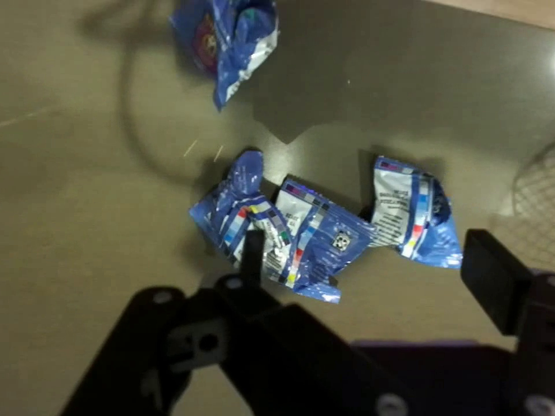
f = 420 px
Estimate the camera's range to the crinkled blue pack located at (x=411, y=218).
Close to 0.268 m.

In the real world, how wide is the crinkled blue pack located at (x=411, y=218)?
0.048 m or so.

